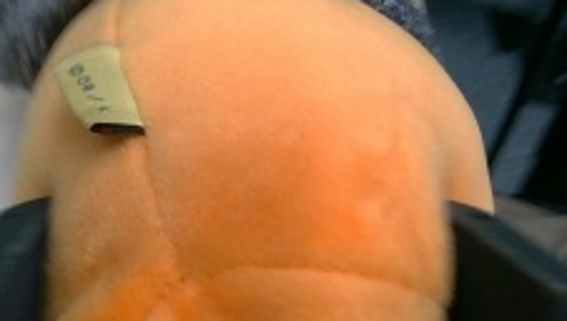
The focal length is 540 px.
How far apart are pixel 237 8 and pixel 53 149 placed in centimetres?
4.5

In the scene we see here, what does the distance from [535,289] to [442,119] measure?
0.116 feet

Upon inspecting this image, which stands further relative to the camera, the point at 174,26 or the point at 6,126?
the point at 6,126

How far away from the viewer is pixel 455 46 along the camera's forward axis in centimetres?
133.7

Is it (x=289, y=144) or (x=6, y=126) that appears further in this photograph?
(x=6, y=126)

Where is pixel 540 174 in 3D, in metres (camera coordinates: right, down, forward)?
(0.214, 0.013, 0.504)

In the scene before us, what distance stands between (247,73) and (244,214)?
2.2cm

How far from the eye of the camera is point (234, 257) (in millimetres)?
74

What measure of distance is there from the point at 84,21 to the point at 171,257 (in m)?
0.05

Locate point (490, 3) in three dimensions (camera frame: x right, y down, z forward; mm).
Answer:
(496, -382, 1462)

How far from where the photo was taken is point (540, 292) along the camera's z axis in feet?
0.24

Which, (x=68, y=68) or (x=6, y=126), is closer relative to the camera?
(x=68, y=68)

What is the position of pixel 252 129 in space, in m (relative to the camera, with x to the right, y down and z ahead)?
(-0.005, -0.005, 0.080)

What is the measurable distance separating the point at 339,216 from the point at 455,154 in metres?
0.03

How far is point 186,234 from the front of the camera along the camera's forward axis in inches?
2.94

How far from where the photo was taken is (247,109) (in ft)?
0.27

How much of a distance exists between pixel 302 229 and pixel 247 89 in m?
0.02

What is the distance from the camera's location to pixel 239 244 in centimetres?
7.5

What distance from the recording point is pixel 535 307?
0.07 m

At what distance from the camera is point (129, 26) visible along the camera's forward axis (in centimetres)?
9.0

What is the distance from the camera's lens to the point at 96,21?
0.307 ft
